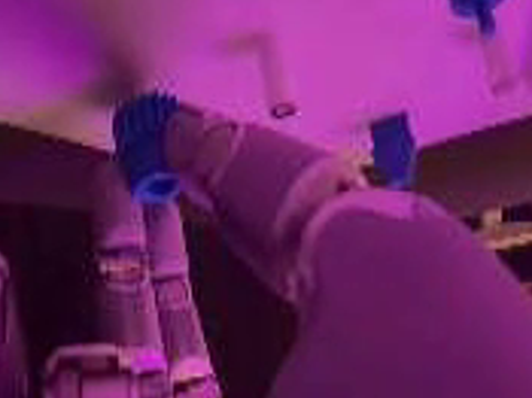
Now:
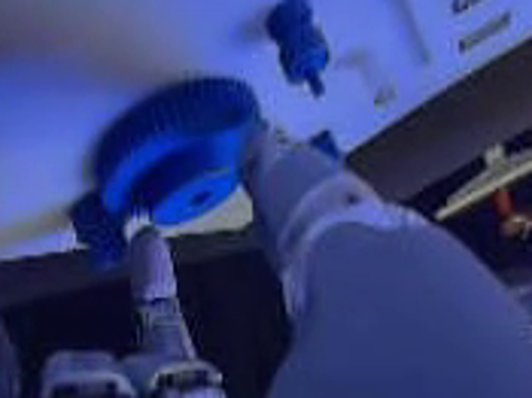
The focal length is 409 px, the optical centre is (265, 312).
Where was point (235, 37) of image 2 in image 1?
out of view
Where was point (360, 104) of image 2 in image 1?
[449, 96]
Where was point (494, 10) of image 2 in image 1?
out of view
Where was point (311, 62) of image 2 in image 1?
out of view
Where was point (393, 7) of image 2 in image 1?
out of view
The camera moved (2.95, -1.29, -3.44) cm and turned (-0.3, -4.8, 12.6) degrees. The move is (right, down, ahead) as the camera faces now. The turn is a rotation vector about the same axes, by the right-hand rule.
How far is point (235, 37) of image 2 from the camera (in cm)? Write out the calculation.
Match in image 1: out of view, so can't triangulate
Depth ≈ 10.5 cm
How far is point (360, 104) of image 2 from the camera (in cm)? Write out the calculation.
Match in image 1: (449, 96)
Lens distortion: too large to triangulate
Depth ≈ 18.9 cm
